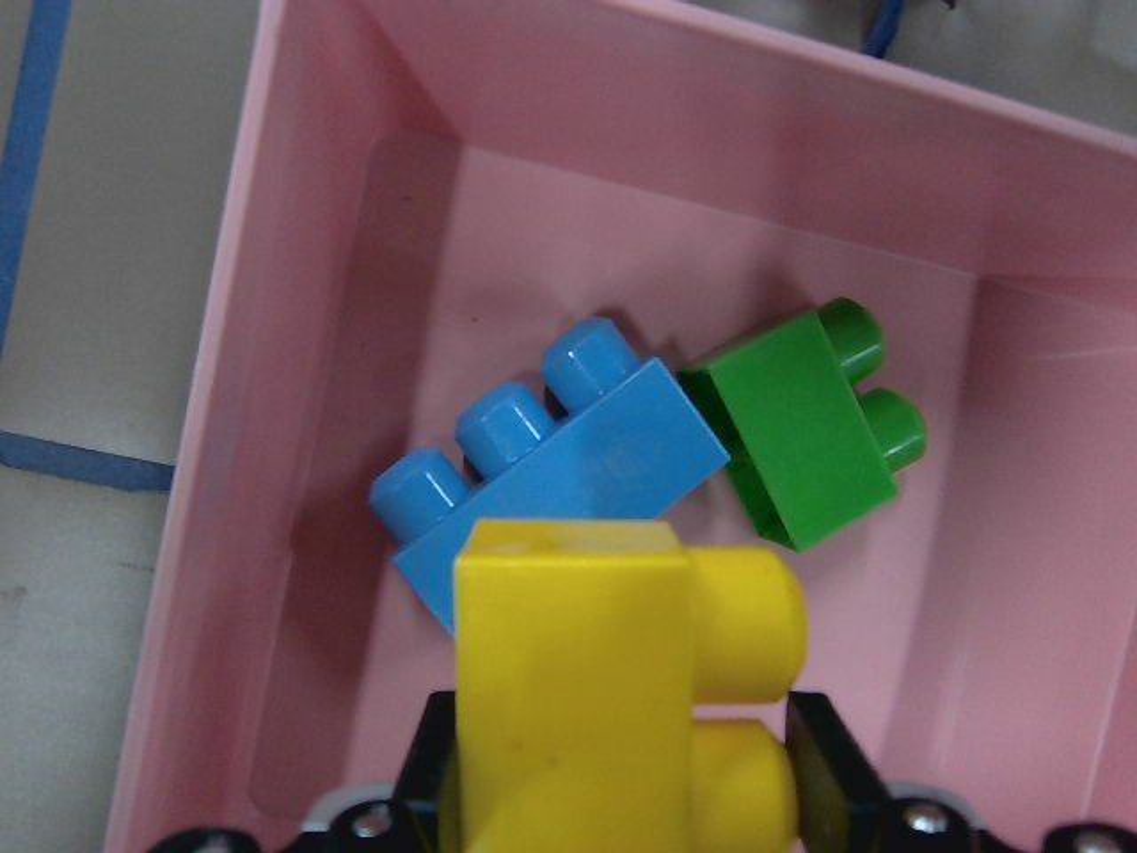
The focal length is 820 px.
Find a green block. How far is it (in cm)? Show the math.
Location: (819, 452)
Endpoints: (768, 333), (862, 516)
Apparent size = sqrt((862 - 768)^2 + (516 - 333)^2) = 206 px
Actual size: about 6.3 cm
Depth = focal length * actual size / apparent size = 820 * 6.3 / 206 = 25.1 cm
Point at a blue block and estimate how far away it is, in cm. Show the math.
Location: (633, 445)
Endpoints: (409, 579), (673, 378)
Apparent size = sqrt((673 - 409)^2 + (579 - 378)^2) = 332 px
Actual size: about 9.5 cm
Depth = focal length * actual size / apparent size = 820 * 9.5 / 332 = 23.5 cm
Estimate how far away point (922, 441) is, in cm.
26.1
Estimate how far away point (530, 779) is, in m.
0.125
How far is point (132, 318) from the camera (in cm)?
25.1
